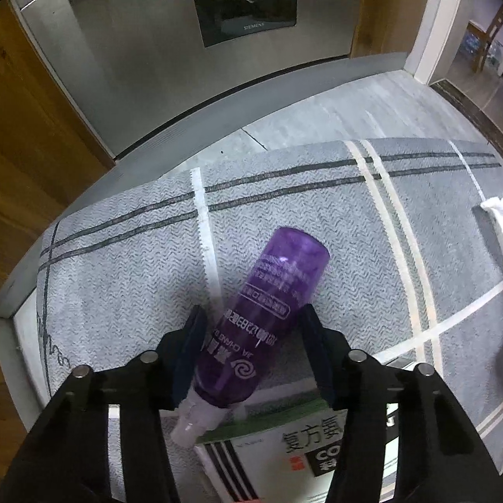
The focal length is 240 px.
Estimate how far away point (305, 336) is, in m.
0.100
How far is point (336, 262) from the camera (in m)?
0.133
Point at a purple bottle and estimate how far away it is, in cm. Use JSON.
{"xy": [235, 358], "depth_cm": 9.4}
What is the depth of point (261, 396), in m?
0.114
